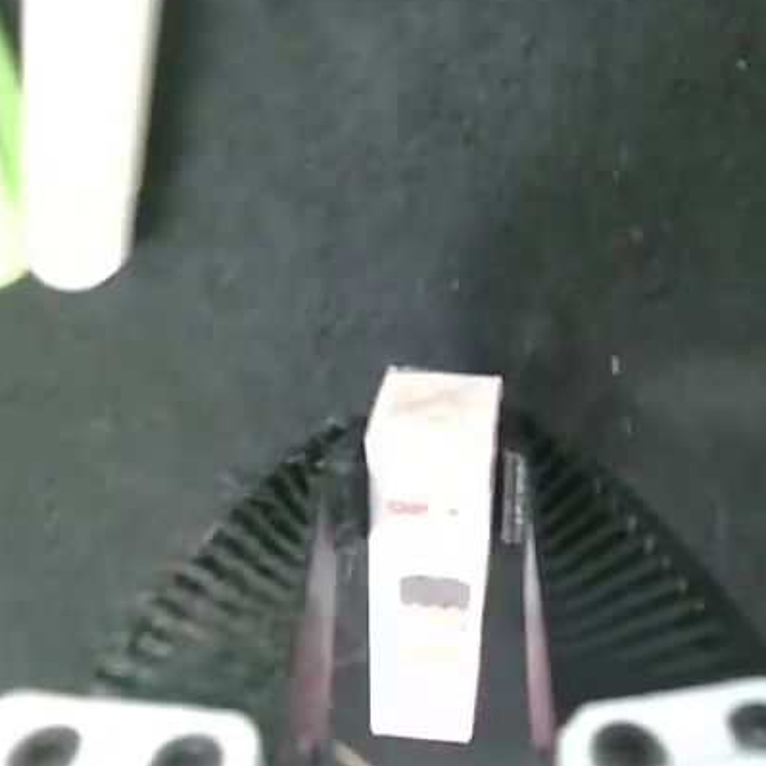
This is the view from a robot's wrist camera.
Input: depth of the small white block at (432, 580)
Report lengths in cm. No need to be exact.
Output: 13 centimeters
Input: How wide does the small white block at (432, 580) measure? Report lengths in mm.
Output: 17 millimeters
